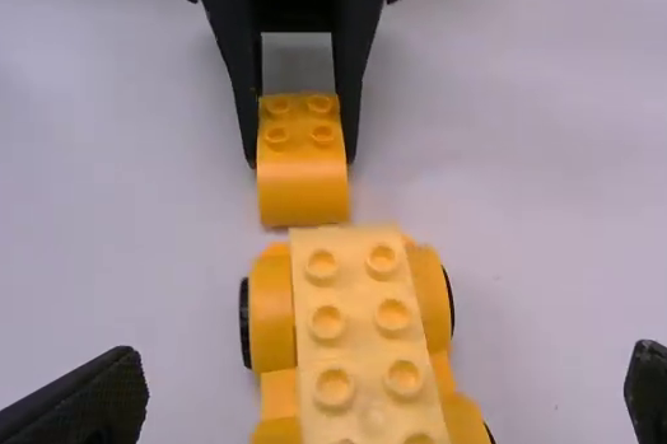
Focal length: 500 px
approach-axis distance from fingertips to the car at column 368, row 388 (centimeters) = 1.1
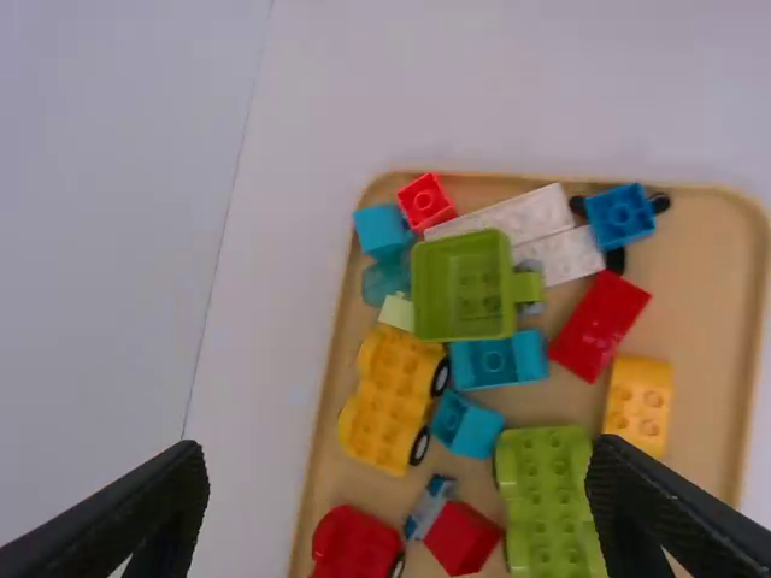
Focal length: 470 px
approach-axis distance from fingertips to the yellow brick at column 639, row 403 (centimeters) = 14.4
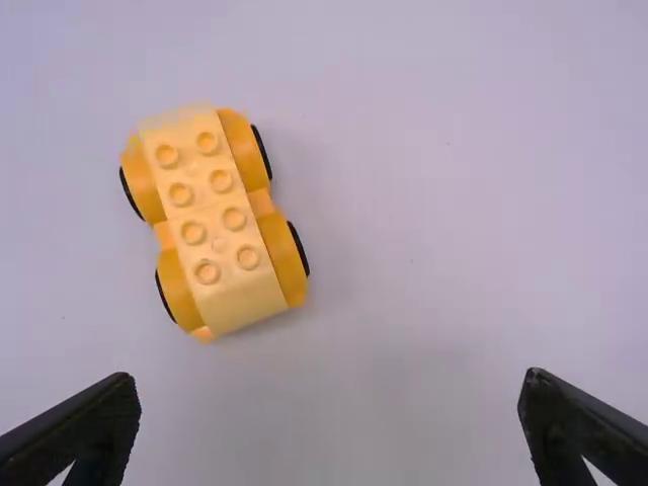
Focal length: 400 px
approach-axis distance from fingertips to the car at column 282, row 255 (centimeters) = 7.2
